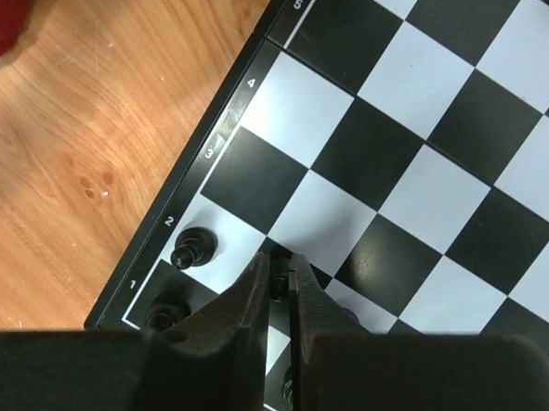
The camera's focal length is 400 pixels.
distance camera the board
A. 224mm
B. 152mm
Answer: B
Measure the width of the black pawn @ (195,243) from the image. [millimeters]
Answer: 15mm
Estimate the real-world distance between the black pawn @ (195,243) and the board @ (441,144).
A. 25mm
B. 40mm
C. 102mm
D. 64mm
Answer: C
